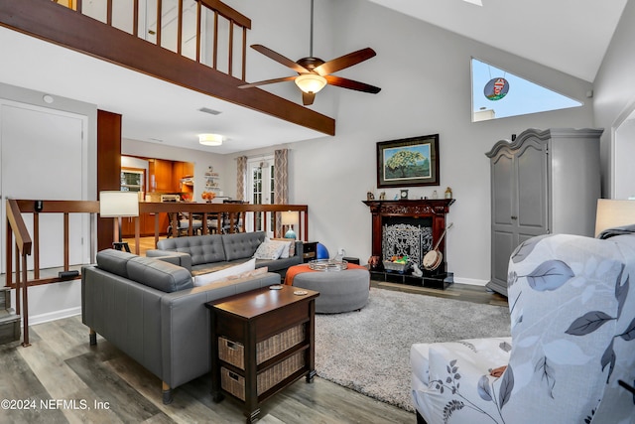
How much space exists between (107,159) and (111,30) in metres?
2.33

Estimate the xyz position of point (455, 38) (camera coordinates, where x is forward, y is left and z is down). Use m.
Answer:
(5.16, -2.17, -2.72)

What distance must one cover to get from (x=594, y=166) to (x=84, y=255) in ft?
21.4

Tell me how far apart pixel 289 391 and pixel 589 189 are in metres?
3.64

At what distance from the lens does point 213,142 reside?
6.47m

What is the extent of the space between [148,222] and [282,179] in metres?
4.72

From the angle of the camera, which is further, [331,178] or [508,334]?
[331,178]

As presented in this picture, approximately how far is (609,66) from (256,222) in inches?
264

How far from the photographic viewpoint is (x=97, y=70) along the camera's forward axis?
11.5 ft

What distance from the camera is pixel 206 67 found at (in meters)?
4.14

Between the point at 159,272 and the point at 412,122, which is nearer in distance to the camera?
the point at 159,272

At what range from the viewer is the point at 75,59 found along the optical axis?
3.27 metres

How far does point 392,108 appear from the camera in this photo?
584 cm

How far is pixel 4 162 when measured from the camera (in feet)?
13.4

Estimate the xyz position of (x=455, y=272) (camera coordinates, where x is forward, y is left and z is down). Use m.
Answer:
(5.24, -2.20, 0.96)

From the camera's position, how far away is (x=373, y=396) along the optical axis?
2072mm

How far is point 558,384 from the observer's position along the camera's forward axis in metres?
0.86

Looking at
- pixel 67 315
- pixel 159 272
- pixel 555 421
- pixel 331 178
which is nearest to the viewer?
pixel 555 421

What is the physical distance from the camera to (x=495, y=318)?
352cm

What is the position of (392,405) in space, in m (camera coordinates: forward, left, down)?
(1.99, -0.45, 1.17)

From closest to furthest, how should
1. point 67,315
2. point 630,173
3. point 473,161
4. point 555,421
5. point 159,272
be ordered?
1. point 555,421
2. point 159,272
3. point 630,173
4. point 67,315
5. point 473,161

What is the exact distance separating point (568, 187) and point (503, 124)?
60.9 inches

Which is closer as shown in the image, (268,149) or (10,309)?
(10,309)
